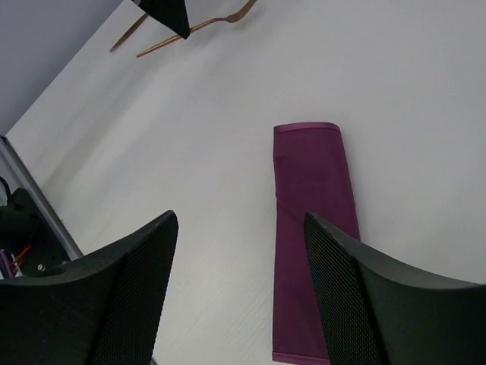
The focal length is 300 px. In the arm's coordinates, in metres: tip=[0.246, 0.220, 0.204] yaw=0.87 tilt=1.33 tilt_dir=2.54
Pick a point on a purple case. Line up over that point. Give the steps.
Purple case: pixel (313, 182)
Spot straight below the gripper: (304, 269)
Error right in the image: about 0.018 m
Error up in the image: about 0.089 m
Image right, in the arm's axes = (cos(yaw), sin(yaw)) = (cos(0.87), sin(0.87)) = (0.645, 0.764)
Image up, in the arm's axes = (-sin(yaw), cos(yaw)) = (-0.764, 0.645)
Move = error right * image right + error up * image up = 0.018 * (0.645, 0.764) + 0.089 * (-0.764, 0.645) = (-0.056, 0.071) m
New position = tip + move = (0.246, 0.220) + (-0.056, 0.071) = (0.190, 0.291) m
Length of the move = sqrt((-0.056)^2 + 0.071^2) = 0.090 m
Lined up to begin with (within 0.02 m)? 0.090 >= 0.02, so no
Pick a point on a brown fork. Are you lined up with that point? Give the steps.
Brown fork: pixel (237, 17)
Spot straight below the gripper: (304, 269)
Error right in the image: about -0.074 m
Error up in the image: about 0.387 m
Image right, in the arm's axes = (cos(yaw), sin(yaw)) = (cos(0.87), sin(0.87)) = (0.645, 0.764)
Image up, in the arm's axes = (-sin(yaw), cos(yaw)) = (-0.764, 0.645)
Move = error right * image right + error up * image up = -0.074 * (0.645, 0.764) + 0.387 * (-0.764, 0.645) = (-0.343, 0.193) m
New position = tip + move = (0.246, 0.220) + (-0.343, 0.193) = (-0.097, 0.413) m
Length of the move = sqrt((-0.343)^2 + 0.193^2) = 0.394 m
Lined up (within 0.02 m)? 0.394 >= 0.02, so no
